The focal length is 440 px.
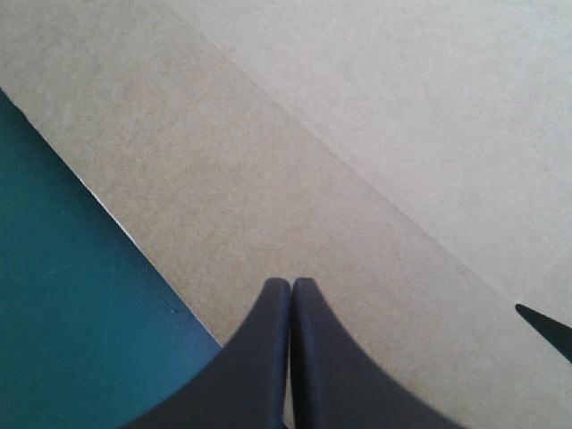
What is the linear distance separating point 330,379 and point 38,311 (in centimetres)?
20.9

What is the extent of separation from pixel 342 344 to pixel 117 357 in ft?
0.57

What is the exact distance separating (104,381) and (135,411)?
0.02 m

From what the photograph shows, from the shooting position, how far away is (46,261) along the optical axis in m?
0.24

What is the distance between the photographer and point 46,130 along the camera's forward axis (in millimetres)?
262

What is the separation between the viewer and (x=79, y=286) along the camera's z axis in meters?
0.23

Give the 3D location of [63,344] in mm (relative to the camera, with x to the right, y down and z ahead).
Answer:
(-111, 76, 224)

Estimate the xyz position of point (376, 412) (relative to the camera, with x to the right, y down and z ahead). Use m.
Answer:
(0.013, 0.031, 0.063)

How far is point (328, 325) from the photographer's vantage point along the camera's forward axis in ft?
0.30

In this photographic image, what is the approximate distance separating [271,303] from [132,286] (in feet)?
0.51

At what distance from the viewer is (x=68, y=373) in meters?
0.22

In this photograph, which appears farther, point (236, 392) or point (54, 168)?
point (54, 168)

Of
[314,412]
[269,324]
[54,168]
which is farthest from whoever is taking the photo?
[54,168]

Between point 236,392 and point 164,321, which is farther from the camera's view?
point 164,321

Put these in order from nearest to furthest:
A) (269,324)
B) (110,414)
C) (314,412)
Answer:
(314,412)
(269,324)
(110,414)

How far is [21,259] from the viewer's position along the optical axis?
24.0 cm

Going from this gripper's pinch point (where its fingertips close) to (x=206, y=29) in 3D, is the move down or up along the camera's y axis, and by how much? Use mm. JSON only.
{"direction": "up", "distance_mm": 138}

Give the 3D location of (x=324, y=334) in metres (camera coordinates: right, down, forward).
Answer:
(0.008, 0.028, 0.089)

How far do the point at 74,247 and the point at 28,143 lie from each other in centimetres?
7.5

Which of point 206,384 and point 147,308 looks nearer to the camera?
point 206,384

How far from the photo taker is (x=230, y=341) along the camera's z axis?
8.6 centimetres

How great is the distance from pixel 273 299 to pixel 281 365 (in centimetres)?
2.5

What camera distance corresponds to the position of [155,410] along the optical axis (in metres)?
0.06

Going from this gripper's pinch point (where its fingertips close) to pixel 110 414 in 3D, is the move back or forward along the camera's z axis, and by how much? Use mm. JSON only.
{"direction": "forward", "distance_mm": 89}

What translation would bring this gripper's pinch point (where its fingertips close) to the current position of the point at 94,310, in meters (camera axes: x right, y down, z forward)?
(-0.100, 0.028, 0.107)

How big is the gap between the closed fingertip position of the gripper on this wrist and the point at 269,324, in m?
0.03

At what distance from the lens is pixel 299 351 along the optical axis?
0.09 metres
